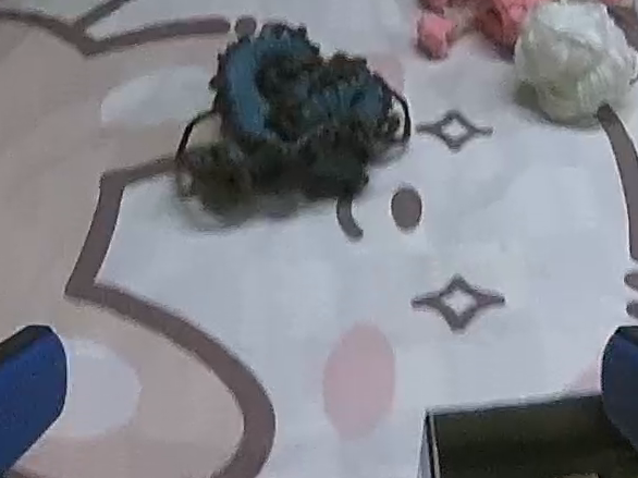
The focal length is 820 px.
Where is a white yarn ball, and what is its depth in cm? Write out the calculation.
Pixel: (580, 64)
Edge pixels: (537, 6), (604, 104)
Size in pixels = √((604 - 537)² + (104 - 6)²) = 119 px
Physical size ≈ 5.7 cm
Depth = focal length × physical size / size in pixels = 820 × 5.7 / 119 = 39.3 cm
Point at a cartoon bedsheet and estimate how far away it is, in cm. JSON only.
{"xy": [254, 369], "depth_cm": 30.9}
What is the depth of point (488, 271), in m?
0.334
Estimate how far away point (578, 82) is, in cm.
37.6
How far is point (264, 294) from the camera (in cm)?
33.3
